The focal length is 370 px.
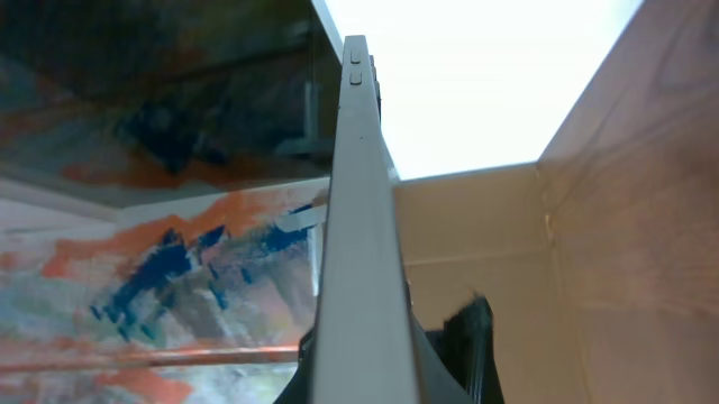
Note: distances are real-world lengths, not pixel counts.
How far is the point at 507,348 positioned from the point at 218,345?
0.744 metres

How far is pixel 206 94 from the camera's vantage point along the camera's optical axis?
95.5 centimetres

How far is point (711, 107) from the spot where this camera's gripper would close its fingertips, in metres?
0.428

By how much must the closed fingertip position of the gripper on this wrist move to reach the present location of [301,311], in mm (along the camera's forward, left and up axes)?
(857, 142, -256)

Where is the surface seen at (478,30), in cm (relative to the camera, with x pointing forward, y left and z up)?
(44.7, -15.0, 20.9)

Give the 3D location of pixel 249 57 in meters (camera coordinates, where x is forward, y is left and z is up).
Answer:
(0.908, 0.265, 0.356)

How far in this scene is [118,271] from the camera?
1126 mm

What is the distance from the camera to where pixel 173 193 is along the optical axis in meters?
1.128

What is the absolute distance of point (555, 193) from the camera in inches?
31.17

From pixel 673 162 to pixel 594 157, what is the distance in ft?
0.623

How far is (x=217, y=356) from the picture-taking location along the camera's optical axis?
984 mm

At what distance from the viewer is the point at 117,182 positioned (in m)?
1.095

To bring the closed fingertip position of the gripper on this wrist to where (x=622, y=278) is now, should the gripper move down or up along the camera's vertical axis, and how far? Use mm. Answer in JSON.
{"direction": "down", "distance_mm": 84}

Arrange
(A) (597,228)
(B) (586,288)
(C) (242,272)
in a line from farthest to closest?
(C) (242,272) → (B) (586,288) → (A) (597,228)

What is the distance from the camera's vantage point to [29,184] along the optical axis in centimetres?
110.0

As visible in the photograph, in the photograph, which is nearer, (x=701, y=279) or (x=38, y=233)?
(x=701, y=279)

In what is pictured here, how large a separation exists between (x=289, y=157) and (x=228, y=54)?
31.5cm

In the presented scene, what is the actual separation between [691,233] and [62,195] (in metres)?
1.463

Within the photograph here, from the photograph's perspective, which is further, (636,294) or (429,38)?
(636,294)

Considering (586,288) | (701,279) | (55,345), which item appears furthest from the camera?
(55,345)

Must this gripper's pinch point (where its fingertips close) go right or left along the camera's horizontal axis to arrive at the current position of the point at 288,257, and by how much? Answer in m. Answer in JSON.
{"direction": "left", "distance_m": 0.186}

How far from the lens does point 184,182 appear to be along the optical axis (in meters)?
1.098

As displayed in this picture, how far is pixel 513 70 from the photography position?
1.742ft

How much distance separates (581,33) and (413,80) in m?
0.220

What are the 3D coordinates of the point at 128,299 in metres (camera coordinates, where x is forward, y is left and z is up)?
(1.094, 0.688, -0.300)

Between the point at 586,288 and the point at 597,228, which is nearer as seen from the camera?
the point at 597,228

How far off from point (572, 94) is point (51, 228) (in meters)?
1.558
